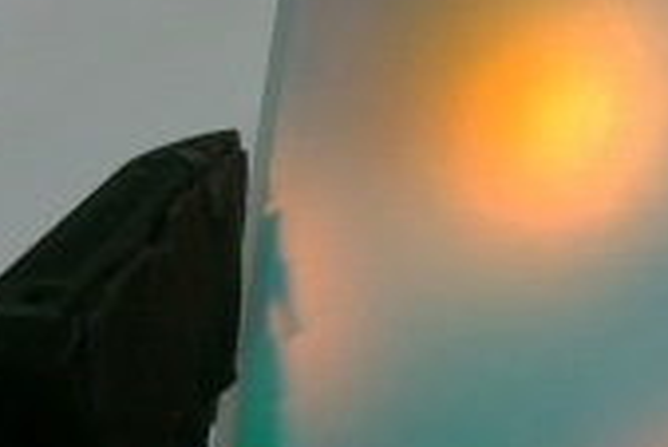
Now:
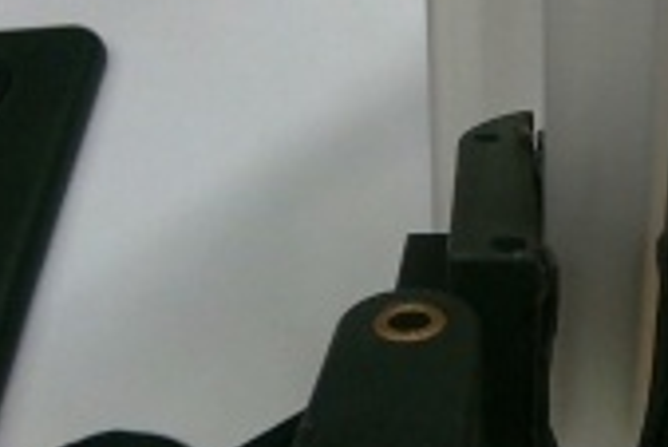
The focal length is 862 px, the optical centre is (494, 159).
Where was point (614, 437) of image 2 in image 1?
moved
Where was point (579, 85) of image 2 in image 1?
moved
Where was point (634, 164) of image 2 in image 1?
moved
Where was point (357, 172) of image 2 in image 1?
out of view
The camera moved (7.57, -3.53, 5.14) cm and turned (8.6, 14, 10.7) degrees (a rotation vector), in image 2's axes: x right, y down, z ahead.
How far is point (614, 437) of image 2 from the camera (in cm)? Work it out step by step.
Match in image 1: it moved, so can't triangulate
Depth by eye ≈ 8.3 cm
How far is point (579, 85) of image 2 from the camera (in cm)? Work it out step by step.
Match in image 1: it moved, so can't triangulate
Depth by eye ≈ 7.1 cm
